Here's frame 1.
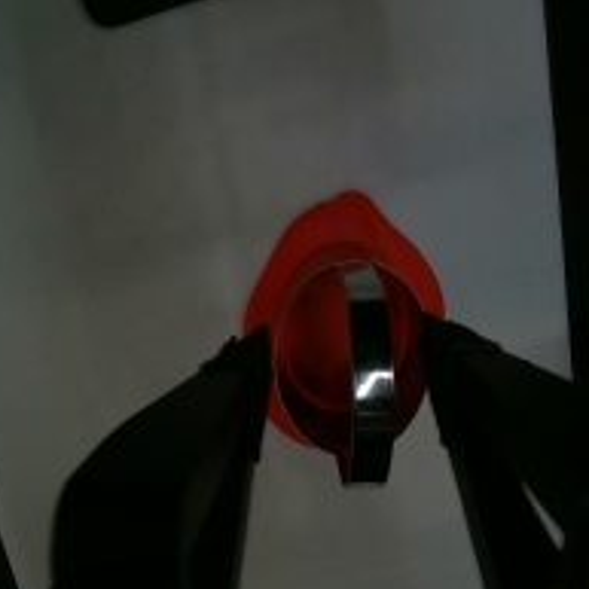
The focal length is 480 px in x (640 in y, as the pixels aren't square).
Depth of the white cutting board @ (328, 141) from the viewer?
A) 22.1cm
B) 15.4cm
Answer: A) 22.1cm
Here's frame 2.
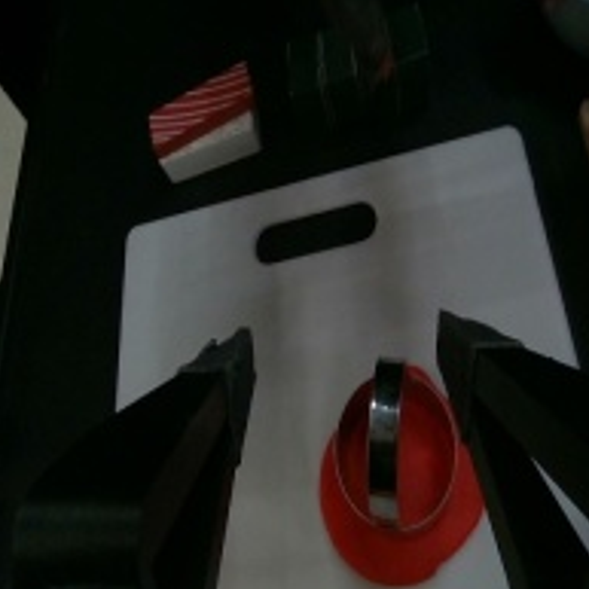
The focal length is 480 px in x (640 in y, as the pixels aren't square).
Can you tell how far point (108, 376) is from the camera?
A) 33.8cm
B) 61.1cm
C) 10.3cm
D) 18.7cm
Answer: A) 33.8cm
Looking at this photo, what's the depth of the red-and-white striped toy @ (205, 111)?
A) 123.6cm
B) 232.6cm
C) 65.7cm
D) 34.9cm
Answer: D) 34.9cm
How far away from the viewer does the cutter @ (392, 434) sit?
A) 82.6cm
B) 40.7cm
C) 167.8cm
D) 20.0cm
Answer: D) 20.0cm
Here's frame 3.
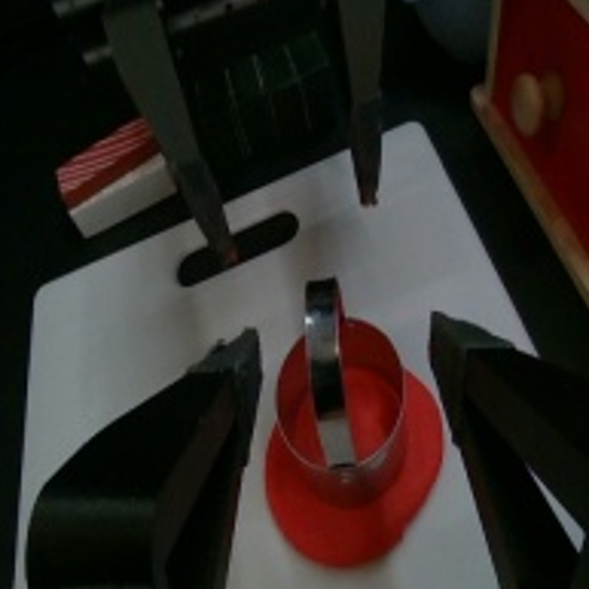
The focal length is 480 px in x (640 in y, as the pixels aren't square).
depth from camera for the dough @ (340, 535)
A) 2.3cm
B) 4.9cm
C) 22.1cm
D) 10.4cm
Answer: C) 22.1cm
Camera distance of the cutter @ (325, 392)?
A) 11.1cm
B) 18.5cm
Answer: B) 18.5cm
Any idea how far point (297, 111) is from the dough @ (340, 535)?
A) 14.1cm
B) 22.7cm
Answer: B) 22.7cm
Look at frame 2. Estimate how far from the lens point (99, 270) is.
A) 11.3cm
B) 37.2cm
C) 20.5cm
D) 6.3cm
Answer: B) 37.2cm
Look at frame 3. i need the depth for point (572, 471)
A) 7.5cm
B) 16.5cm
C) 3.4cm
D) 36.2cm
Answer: A) 7.5cm
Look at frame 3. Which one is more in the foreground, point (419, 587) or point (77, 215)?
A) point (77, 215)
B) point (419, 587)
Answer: B) point (419, 587)
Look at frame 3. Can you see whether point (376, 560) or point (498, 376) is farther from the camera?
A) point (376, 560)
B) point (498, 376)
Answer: A) point (376, 560)
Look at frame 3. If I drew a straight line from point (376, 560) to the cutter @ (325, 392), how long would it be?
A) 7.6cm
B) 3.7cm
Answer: A) 7.6cm
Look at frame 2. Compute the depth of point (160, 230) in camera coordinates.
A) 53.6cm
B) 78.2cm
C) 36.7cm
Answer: C) 36.7cm
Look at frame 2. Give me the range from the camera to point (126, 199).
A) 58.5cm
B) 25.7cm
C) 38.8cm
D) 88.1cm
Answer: C) 38.8cm
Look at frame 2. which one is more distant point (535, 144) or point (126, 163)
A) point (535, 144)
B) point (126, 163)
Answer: B) point (126, 163)
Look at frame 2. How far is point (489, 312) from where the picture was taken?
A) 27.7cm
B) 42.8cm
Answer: A) 27.7cm
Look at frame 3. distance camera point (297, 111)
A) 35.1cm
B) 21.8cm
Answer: A) 35.1cm
